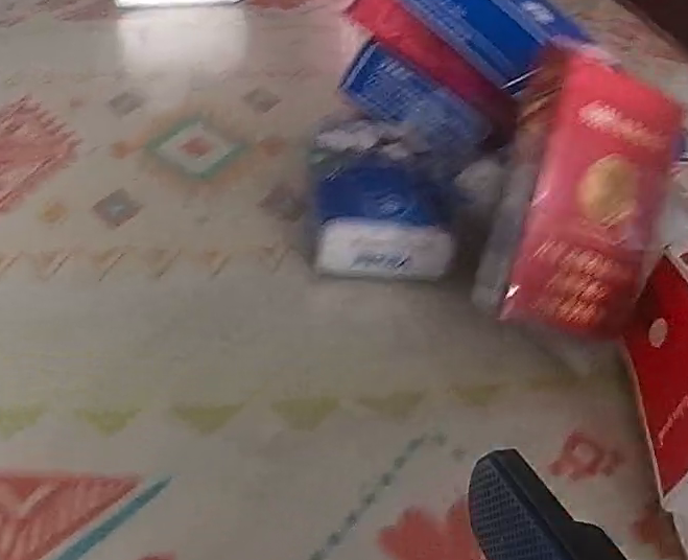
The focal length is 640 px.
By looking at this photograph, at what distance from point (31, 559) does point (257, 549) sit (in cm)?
6.3

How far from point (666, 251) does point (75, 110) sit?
0.927ft

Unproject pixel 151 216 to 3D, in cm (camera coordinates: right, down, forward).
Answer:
(-7.8, -2.6, 25.4)

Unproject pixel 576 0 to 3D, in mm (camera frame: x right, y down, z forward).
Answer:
(252, -277, 587)

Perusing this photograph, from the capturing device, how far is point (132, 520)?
0.537ft

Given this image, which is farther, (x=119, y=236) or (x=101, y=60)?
(x=101, y=60)

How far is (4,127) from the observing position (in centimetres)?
28.5

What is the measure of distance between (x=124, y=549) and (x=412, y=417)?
0.099 metres

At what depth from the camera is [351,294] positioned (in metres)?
0.241

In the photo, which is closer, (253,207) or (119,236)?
(119,236)

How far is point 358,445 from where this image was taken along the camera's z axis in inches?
7.69

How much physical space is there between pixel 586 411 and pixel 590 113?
10.2 centimetres

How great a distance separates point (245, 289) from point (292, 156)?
0.091 meters

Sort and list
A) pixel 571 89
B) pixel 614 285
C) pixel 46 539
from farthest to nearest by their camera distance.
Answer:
pixel 614 285 > pixel 571 89 > pixel 46 539

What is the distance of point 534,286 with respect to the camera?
7.96 inches

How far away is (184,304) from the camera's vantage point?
22.3cm

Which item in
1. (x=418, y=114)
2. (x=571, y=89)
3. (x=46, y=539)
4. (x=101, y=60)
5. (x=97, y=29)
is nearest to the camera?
(x=46, y=539)

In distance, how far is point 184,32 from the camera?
388 mm

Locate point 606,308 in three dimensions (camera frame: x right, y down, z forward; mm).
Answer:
(93, 10, 212)

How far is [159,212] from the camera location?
0.842ft

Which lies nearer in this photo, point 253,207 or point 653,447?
point 653,447

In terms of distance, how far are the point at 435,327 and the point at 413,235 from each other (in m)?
0.034

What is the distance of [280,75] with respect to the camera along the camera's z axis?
1.171 feet
